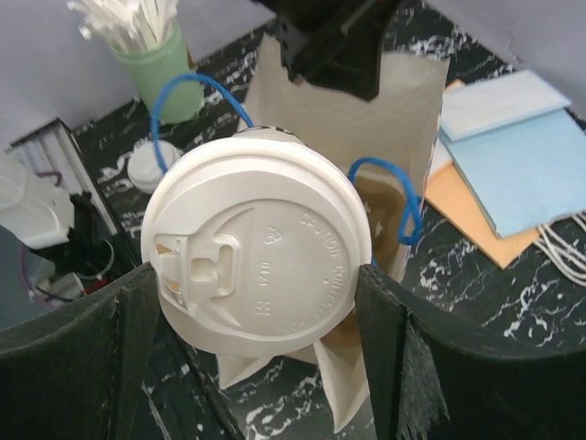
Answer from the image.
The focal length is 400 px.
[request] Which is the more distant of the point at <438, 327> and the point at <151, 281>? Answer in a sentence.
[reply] Given the point at <438, 327> and the point at <151, 281>, the farther one from the lens is the point at <151, 281>.
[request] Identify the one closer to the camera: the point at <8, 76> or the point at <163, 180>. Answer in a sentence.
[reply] Between the point at <163, 180> and the point at <8, 76>, the nearer to the camera turns out to be the point at <163, 180>.
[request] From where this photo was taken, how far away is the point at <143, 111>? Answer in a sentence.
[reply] The point at <143, 111> lies at roughly 717 millimetres from the camera.
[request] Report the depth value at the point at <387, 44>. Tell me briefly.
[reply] The point at <387, 44> sits 745 millimetres from the camera.
